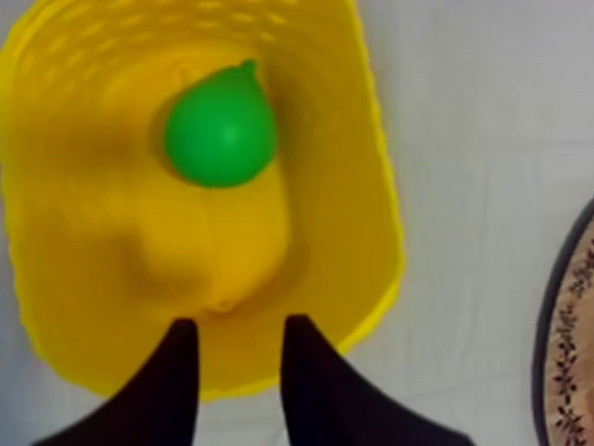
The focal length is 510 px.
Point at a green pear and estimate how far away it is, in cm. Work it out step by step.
Pixel: (220, 126)
Opposite edges: (164, 148), (271, 113)
Span in pixels = √((271 − 164)² + (148 − 113)²) = 113 px
Real span ≈ 6.5 cm
Depth = focal length × real span / span in pixels = 510 × 6.5 / 113 = 29.3 cm
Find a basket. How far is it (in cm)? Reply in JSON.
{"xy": [363, 240], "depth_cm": 26.4}
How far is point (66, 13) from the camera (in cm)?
24.8
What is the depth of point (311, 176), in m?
0.324
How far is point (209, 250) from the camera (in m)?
0.345
